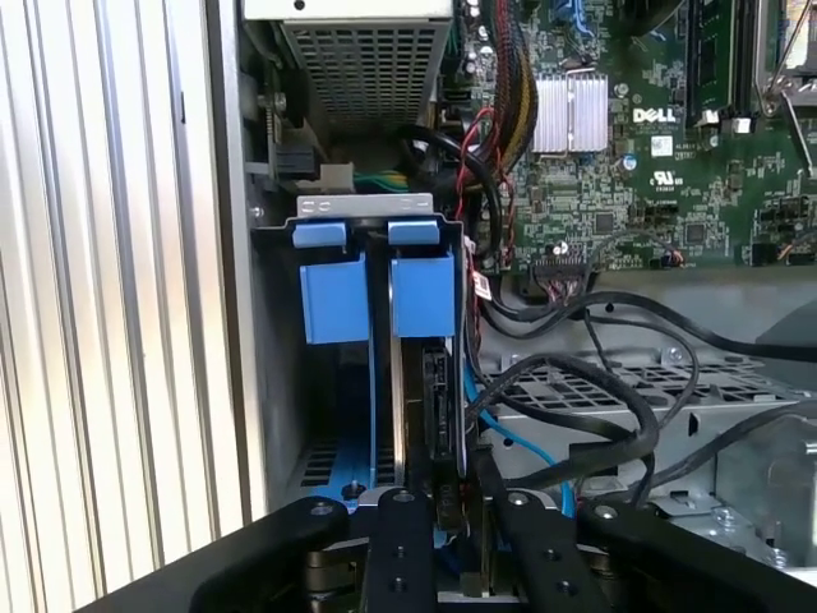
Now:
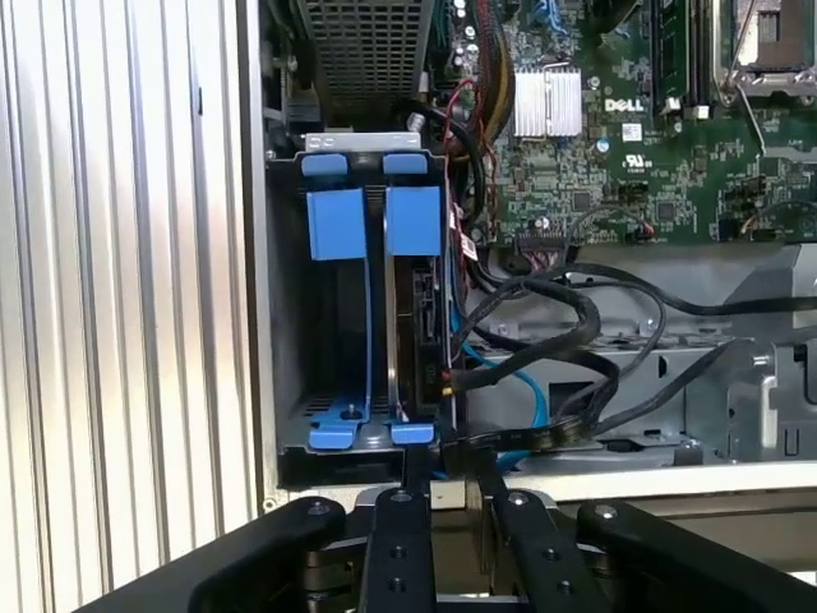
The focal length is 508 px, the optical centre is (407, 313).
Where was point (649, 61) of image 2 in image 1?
[683, 65]
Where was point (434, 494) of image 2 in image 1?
hidden
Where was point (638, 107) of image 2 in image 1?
[670, 118]
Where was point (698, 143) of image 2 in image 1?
[735, 158]
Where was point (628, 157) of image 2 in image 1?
[657, 174]
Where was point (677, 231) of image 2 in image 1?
[706, 255]
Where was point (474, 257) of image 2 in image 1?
[487, 295]
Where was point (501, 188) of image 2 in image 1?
[516, 210]
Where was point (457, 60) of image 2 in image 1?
[470, 67]
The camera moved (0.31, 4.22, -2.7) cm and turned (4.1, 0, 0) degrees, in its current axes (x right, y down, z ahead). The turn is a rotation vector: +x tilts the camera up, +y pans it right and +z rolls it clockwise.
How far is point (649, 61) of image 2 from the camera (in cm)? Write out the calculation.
Same point in image 1: (683, 65)
Lens distortion: small
Without the rotation = (683, 65) rotated by (-4.1, 0, 0) degrees = (674, 109)
Parallax in y = 109 - 61 = 48 px
Pixels from centre = 109 - 313 = -204 px
Depth = (focal length * move down - pixels from centre * move ahead) / parallax = (508 * 4.22 - (-204) * (-2.7)) / 48 = (2143.76 - 550.8) / 48 = 1592.96 / 48 = 33.2 cm
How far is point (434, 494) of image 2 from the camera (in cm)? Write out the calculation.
Same point in image 1: hidden, so can't triangulate
Depth: about 18.5 cm
